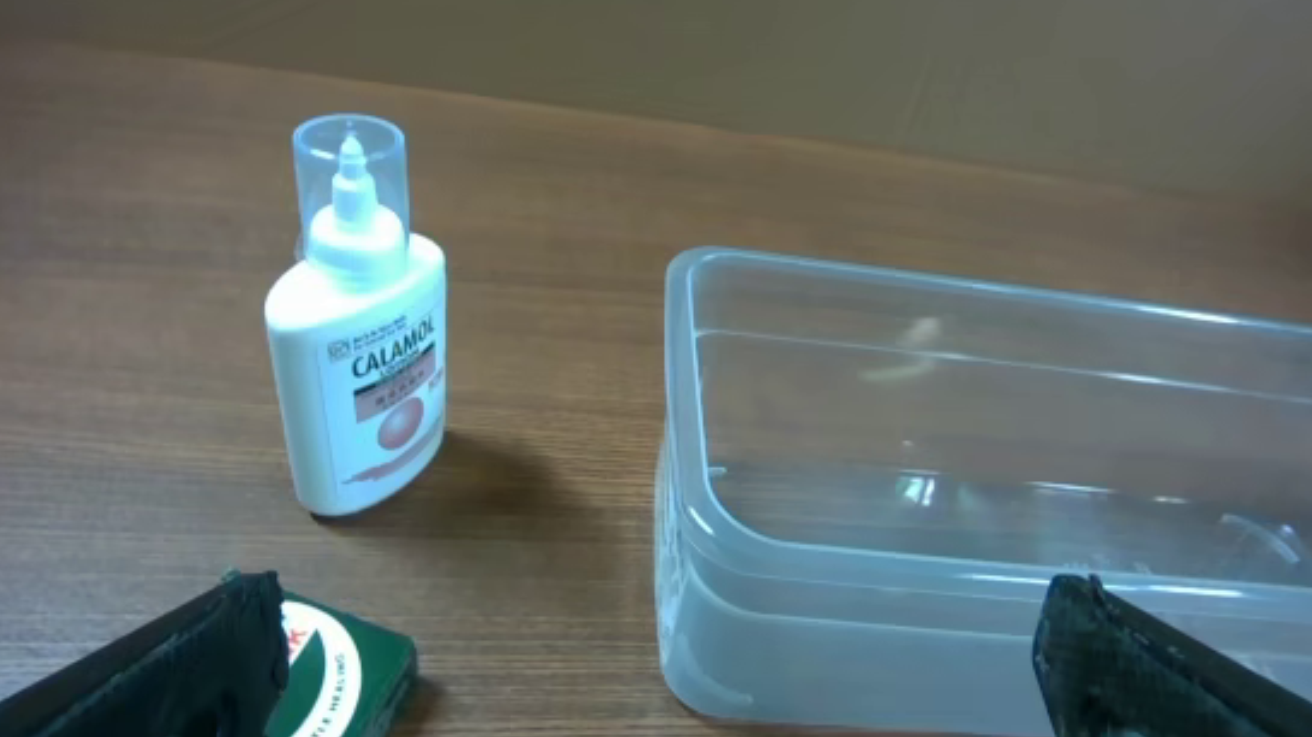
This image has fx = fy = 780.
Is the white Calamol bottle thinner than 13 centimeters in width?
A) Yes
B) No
A)
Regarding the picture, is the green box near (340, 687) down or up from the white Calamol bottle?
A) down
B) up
A)
